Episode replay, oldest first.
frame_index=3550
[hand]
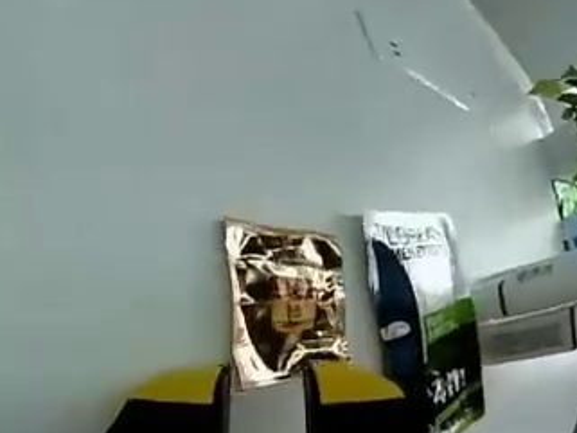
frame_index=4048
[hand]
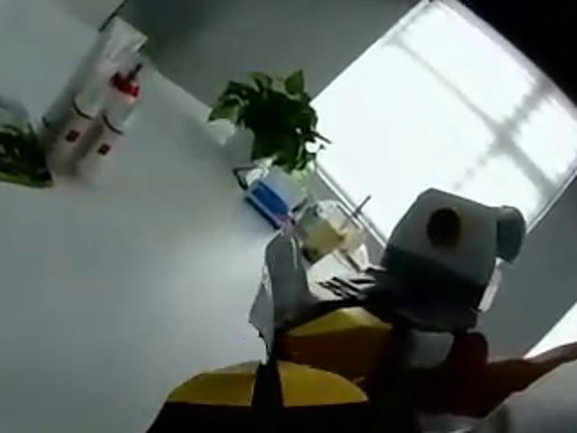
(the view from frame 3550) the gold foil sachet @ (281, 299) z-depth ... 14.4cm.
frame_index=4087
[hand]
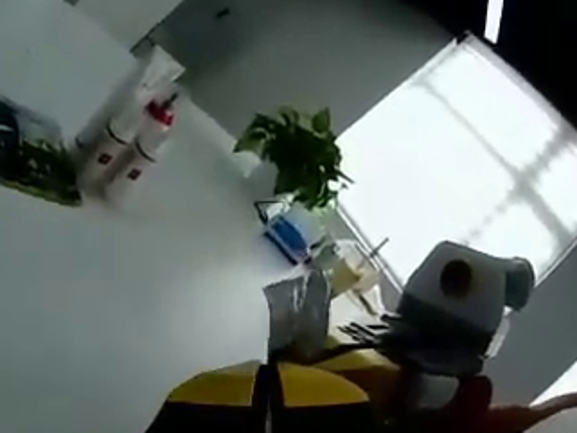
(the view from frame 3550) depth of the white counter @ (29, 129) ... 9.7cm.
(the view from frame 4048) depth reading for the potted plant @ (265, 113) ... 117.3cm.
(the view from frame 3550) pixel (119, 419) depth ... 7.5cm.
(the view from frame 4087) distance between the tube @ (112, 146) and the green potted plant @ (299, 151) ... 87.1cm.
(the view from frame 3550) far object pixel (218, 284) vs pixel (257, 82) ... Pixel (257, 82).
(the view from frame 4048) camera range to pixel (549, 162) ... 213.8cm.
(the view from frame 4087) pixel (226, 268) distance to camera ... 62.6cm.
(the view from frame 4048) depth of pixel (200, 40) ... 277.3cm.
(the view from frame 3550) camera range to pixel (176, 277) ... 12.0cm.
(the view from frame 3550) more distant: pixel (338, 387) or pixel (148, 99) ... Pixel (148, 99).
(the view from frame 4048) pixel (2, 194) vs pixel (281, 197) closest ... Pixel (2, 194).
